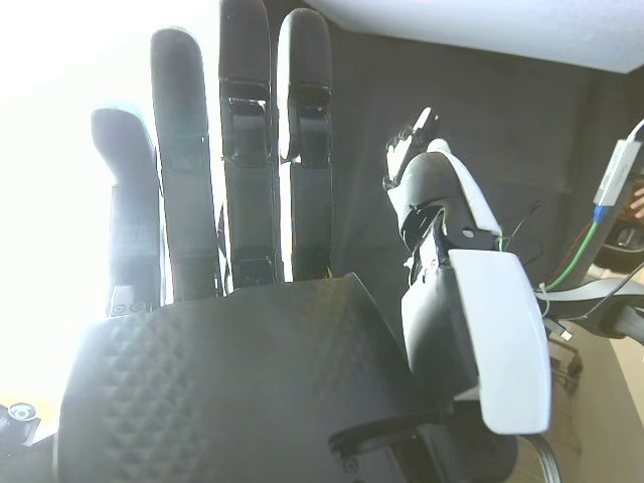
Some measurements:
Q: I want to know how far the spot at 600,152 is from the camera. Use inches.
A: 29.0 inches
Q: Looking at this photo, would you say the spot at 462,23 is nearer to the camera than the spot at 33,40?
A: No
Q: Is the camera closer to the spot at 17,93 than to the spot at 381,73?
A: Yes
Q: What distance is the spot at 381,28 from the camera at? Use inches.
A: 22.5 inches
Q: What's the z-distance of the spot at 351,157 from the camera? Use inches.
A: 31.2 inches
